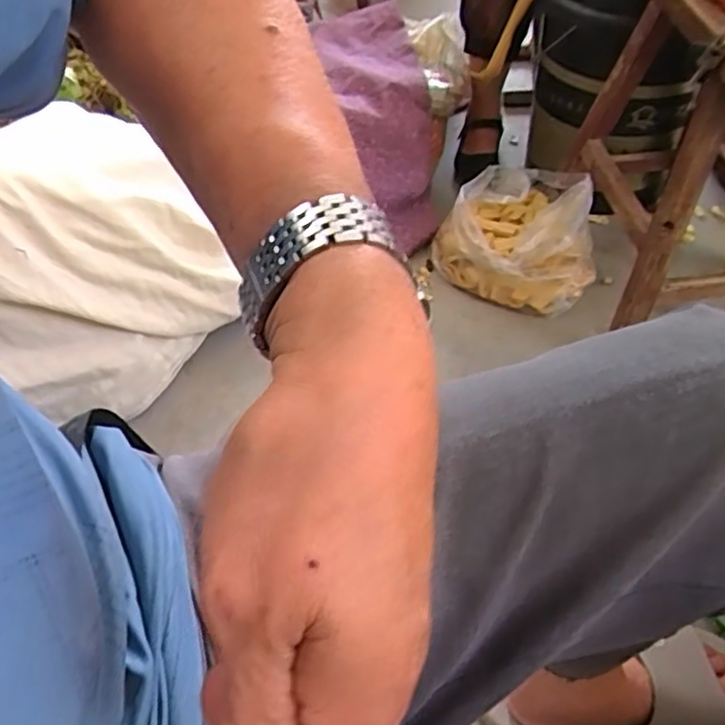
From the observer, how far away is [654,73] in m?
0.976

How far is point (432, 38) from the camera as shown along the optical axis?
48.34 inches

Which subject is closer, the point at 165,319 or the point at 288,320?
the point at 288,320

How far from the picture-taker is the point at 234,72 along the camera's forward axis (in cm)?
19.5

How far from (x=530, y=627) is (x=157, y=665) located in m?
0.175

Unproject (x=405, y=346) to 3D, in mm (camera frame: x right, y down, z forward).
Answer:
(11, -4, 169)

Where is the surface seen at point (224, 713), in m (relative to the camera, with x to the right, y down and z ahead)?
(-0.033, 0.084, 0.153)

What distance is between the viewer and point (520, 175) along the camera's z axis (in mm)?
1098

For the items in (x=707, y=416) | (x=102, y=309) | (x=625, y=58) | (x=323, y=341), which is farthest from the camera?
(x=625, y=58)

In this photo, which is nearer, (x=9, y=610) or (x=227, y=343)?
(x=9, y=610)

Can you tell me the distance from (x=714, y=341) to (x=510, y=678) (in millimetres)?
195

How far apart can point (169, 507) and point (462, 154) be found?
1129 mm

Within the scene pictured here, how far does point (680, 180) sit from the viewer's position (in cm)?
77.7

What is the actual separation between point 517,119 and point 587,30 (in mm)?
532

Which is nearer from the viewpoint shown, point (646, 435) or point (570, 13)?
point (646, 435)

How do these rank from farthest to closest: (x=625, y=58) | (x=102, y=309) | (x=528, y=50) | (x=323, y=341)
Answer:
(x=528, y=50) → (x=625, y=58) → (x=102, y=309) → (x=323, y=341)

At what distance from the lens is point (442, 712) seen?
0.328 metres

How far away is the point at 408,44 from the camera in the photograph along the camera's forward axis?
123.9cm

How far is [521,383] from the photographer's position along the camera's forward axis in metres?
0.330

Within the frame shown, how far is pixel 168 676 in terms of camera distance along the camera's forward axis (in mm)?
245

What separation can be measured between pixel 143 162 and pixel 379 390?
0.788 meters

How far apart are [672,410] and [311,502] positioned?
8.58 inches

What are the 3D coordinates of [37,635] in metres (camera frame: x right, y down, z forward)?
(-0.092, 0.078, 0.183)
